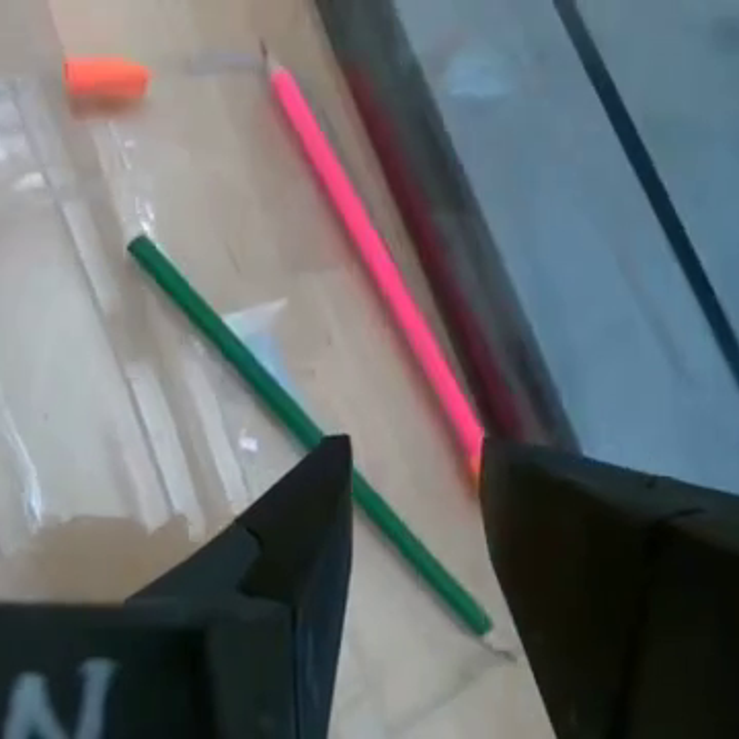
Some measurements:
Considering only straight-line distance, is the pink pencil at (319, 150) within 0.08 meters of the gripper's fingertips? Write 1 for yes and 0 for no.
0
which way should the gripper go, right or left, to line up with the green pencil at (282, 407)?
left
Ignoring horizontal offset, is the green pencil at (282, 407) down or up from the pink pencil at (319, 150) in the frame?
down
